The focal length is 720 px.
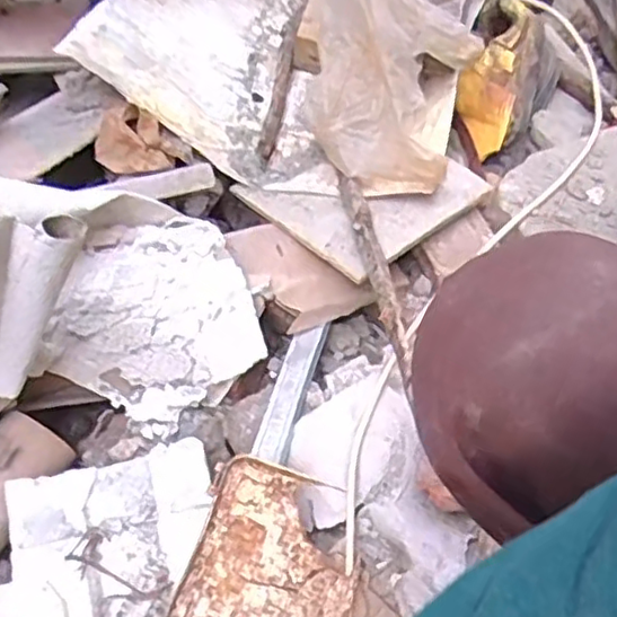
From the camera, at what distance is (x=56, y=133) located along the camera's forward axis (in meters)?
0.739

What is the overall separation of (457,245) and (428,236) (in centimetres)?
3.4

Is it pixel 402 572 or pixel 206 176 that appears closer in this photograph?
pixel 402 572

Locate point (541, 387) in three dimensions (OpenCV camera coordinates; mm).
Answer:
(83, 28, 249)

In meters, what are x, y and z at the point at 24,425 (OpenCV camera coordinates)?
(-0.239, 0.101, 0.636)

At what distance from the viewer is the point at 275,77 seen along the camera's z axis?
2.858ft

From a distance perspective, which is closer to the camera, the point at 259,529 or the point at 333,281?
the point at 259,529

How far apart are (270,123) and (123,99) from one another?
149 mm

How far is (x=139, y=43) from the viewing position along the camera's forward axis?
31.99 inches

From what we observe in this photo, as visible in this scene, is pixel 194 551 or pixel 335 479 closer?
pixel 194 551

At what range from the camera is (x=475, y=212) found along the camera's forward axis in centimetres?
75.8

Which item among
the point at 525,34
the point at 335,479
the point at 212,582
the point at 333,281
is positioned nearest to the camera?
the point at 212,582

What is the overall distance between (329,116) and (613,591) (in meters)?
0.649

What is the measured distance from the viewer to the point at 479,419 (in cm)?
26.1

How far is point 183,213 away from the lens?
0.752m

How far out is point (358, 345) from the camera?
0.755 metres

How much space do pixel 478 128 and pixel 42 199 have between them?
1.509 ft

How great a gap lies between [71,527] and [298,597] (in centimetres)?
18.8

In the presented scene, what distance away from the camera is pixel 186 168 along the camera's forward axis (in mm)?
733

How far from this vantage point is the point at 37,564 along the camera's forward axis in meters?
0.544

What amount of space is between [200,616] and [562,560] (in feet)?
1.464

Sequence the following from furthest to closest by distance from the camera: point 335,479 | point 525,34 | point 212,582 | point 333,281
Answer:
point 525,34
point 333,281
point 335,479
point 212,582

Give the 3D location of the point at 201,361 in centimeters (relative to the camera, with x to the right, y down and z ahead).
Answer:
(-9.8, 5.0, 68.0)
